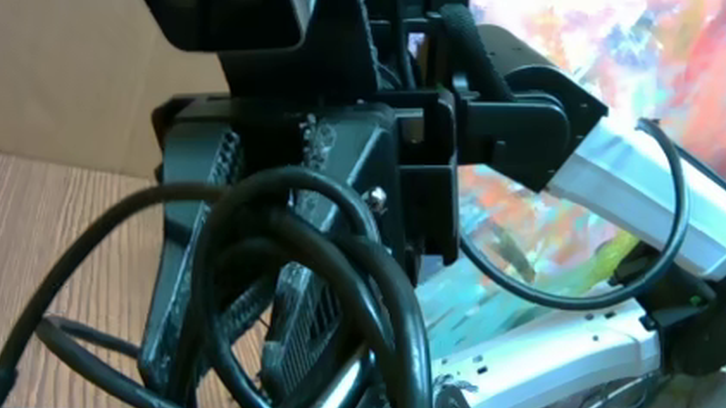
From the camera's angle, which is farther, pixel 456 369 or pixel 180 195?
pixel 456 369

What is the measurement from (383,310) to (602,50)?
1.051 m

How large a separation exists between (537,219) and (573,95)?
98.4 centimetres

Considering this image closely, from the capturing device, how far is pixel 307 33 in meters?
0.172

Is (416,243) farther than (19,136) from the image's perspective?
No

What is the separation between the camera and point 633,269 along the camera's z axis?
430 mm

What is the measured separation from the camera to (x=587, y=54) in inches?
39.19

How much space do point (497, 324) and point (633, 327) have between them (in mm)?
1020

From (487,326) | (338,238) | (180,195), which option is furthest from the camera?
(487,326)

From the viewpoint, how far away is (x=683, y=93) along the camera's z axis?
113.4 centimetres

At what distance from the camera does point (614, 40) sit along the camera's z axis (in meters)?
0.998

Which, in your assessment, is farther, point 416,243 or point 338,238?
point 416,243

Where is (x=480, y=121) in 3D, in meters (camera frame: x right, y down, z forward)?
(0.053, -0.037, 0.249)

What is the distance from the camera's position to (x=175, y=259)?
14.3 centimetres

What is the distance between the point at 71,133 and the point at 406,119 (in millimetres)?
732

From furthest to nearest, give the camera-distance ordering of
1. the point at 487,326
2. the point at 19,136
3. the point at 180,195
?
the point at 487,326, the point at 19,136, the point at 180,195

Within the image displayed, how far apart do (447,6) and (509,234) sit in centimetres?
100.8

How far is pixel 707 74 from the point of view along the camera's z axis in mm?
1124

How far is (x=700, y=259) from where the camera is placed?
0.349 meters

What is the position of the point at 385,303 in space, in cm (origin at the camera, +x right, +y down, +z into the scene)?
(0.4, 1.8, 9.9)

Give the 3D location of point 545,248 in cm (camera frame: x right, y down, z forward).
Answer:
(42.6, 10.4, 126.6)

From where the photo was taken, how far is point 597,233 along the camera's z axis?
1.304 meters

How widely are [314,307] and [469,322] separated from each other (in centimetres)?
125.4
